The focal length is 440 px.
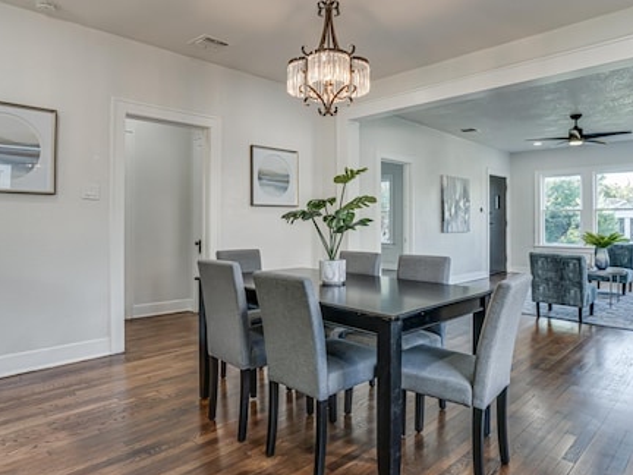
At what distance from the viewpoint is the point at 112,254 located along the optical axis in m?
3.77

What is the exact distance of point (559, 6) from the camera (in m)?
3.11

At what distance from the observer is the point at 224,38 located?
371 cm

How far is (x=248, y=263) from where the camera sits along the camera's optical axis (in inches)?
136

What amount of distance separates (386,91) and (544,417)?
3470 millimetres

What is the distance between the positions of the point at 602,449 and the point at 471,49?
10.6 feet

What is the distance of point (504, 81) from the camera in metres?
3.78

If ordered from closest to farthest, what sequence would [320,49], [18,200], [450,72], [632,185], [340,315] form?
1. [340,315]
2. [320,49]
3. [18,200]
4. [450,72]
5. [632,185]

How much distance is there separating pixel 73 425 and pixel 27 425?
26 cm

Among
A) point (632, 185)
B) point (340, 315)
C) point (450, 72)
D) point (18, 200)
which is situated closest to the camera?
point (340, 315)

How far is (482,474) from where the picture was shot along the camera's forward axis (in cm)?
184

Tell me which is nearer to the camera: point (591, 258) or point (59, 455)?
point (59, 455)

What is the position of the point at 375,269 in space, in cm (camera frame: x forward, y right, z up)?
(318, 43, -22)

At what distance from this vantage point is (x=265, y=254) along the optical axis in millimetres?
4857

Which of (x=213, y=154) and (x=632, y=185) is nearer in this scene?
(x=213, y=154)

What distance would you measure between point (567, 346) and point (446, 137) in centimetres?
451

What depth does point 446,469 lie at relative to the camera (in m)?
2.07

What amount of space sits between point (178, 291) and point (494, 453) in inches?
164

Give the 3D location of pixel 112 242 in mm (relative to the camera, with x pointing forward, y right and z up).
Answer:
(3762, -1726, -36)

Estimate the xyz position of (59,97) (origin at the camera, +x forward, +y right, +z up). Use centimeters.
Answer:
(342, -200, 110)

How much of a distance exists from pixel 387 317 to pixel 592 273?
5587mm

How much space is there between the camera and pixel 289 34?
363cm

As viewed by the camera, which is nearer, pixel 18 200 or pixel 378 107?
pixel 18 200
